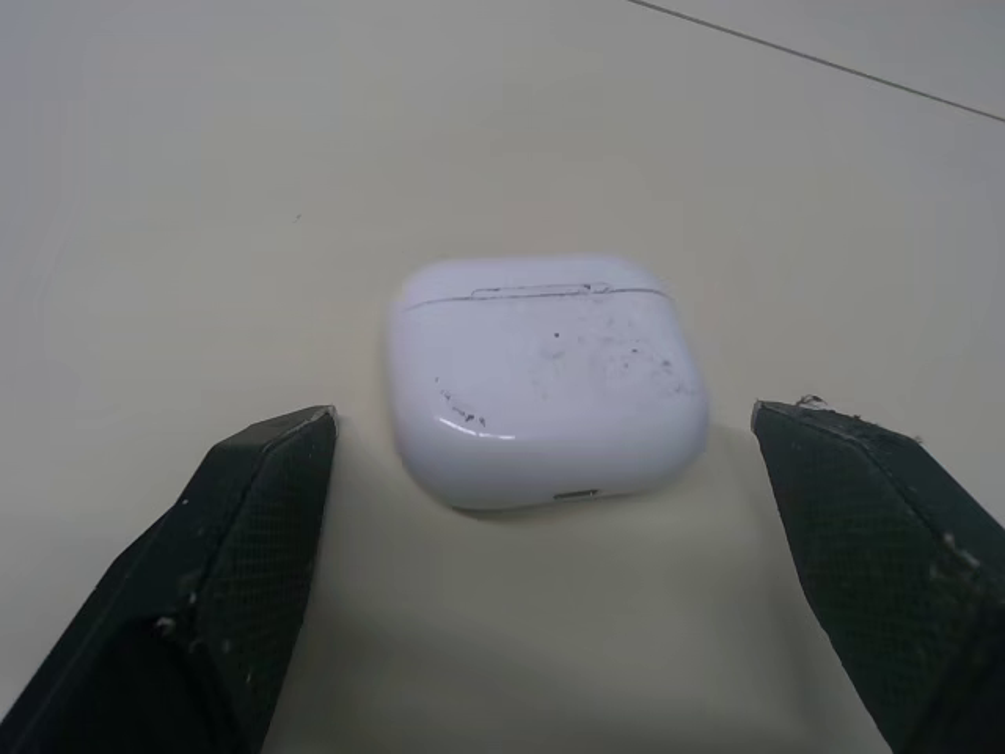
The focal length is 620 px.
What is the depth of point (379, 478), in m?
0.100
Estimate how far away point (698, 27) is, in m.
0.213
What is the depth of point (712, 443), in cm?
10.9
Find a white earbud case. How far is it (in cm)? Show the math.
Position in the image: (544, 379)
Opposite edges: (386, 391), (698, 371)
Size in pixels = sqrt((698 - 386)**2 + (391 - 371)**2) = 313 px
Real size ~ 5.0 cm
Distance from the camera = focal length * real size / size in pixels = 620 * 5.0 / 313 = 9.9 cm
